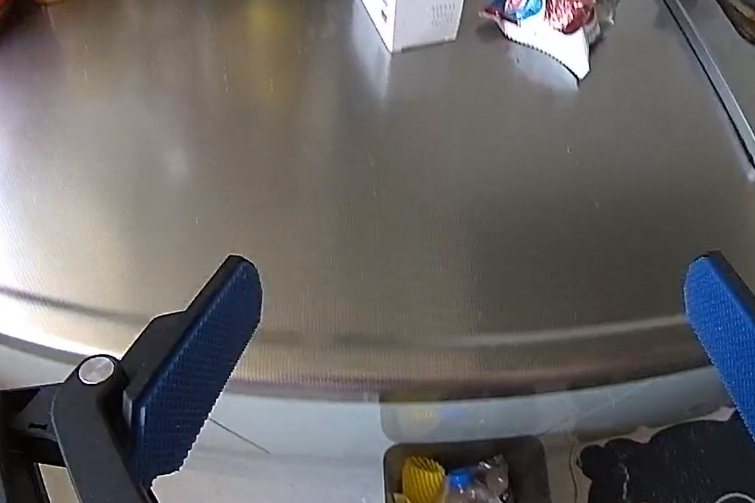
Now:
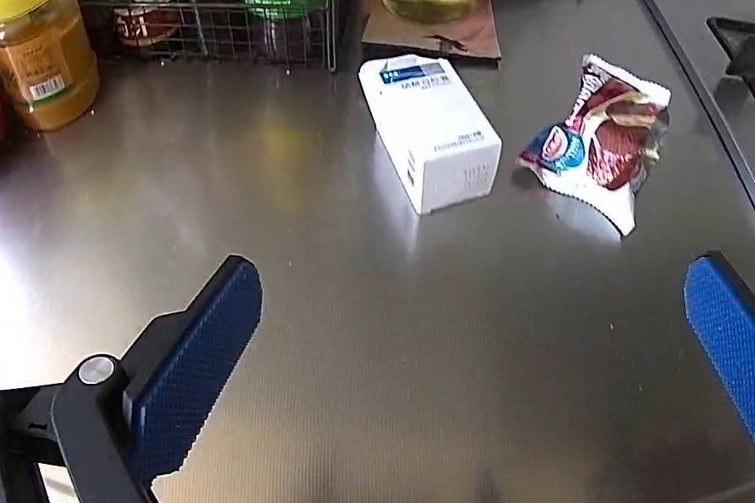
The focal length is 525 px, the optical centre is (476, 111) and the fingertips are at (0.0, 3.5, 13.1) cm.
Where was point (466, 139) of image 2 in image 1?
out of view
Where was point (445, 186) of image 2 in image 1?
[415, 22]
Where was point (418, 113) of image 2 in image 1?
out of view
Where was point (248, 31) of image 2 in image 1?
out of view
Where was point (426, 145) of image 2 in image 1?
out of view
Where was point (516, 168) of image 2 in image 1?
[480, 22]
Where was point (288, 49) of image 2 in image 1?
out of view
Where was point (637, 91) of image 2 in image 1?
out of view
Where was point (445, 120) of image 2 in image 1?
out of view
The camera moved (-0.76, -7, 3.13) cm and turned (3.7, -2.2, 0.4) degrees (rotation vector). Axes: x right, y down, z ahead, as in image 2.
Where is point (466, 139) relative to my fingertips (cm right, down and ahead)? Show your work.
Same point in image 1: out of view, so can't triangulate
Depth by eye ~ 26.5 cm
Right of the camera = (x - centre x) * depth / focal length = (466 - 476) * 26.5 / 525 = -0.5 cm
Down from the camera = (y - centre y) * depth / focal length = (139 - 111) * 26.5 / 525 = 1.4 cm
From the fingertips = (right, down, depth) - fingertips = (-0.5, 1.4, 26.5) - (0.0, 3.5, 13.1) = (-0.5, -2.1, 13.4) cm
Between the fingers? no
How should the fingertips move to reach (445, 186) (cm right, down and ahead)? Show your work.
Same point in image 1: (415, 22)
Lens distortion: small
Corrected for the turn = (415, 22) rotated by (-3.7, 2.2, -0.4) degrees = (435, 57)
Parallax in y = 57 - 186 = -129 px
Pixels from centre = 57 - 111 = -54 px
Depth = (focal length * move down - pixels from centre * move ahead) / parallax = (525 * (-7) - (-54) * 3.13) / (-129) = (-3675 - (-169.02)) / (-129) = -3505.98 / (-129) = 27.2 cm
Right of the camera = (x - centre x) * depth / focal length = (445 - 476) * 27.2 / 525 = -1.6 cm
Down from the camera = (y - centre y) * depth / focal length = (186 - 111) * 27.2 / 525 = 3.9 cm
From the fingertips = (right, down, depth) - fingertips = (-1.6, 3.9, 27.2) - (0.0, 3.5, 13.1) = (-1.6, 0.4, 14.1) cm
Between the fingers? no
